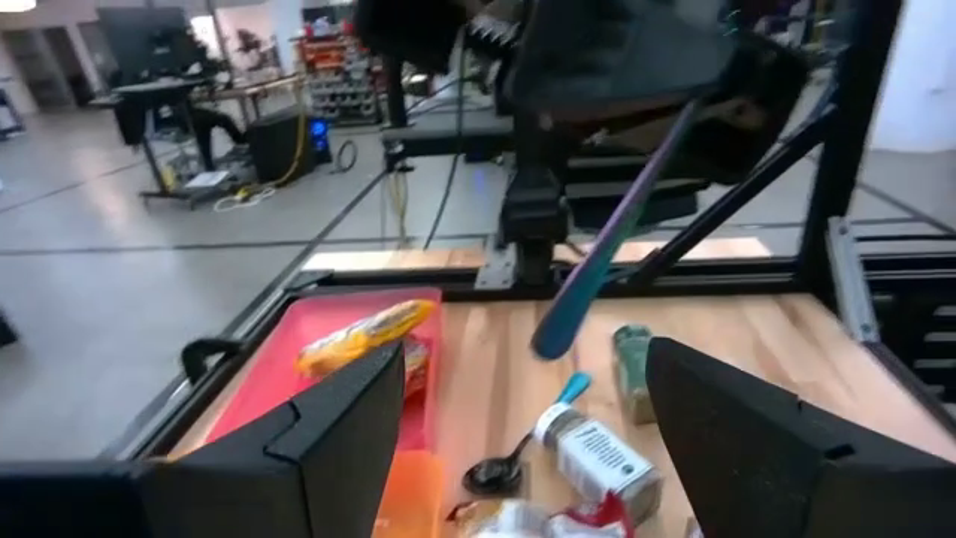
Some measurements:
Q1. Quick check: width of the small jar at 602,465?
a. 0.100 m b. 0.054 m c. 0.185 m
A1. b

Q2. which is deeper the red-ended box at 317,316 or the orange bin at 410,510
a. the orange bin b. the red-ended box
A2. b

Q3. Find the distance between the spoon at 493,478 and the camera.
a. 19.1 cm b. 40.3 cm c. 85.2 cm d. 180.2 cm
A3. b

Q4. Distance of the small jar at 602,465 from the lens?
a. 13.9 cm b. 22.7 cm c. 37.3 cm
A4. c

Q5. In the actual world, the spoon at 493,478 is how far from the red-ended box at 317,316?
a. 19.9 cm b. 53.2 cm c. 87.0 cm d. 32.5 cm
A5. d

